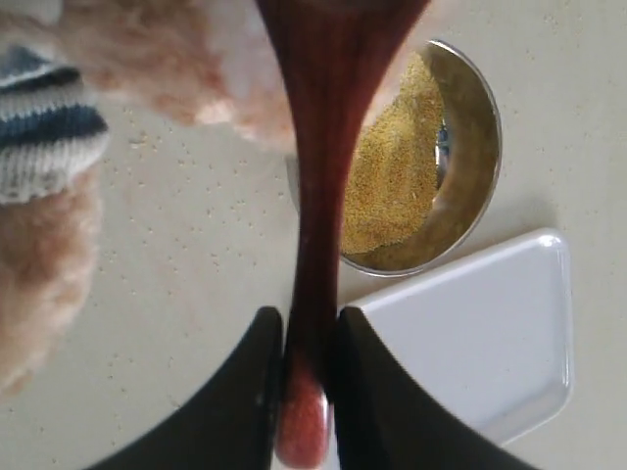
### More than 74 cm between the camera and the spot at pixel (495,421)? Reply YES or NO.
NO

